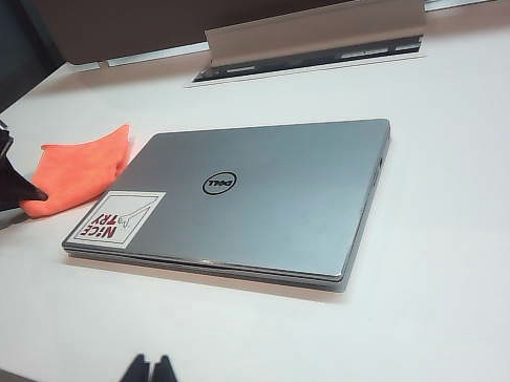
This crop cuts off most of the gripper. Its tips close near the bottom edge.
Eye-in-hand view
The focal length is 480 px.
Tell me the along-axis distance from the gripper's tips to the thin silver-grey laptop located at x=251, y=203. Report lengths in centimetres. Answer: 34.9 centimetres
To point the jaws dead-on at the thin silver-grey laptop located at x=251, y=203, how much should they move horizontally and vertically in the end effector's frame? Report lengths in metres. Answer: Right: 0.056 metres, down: 0.185 metres
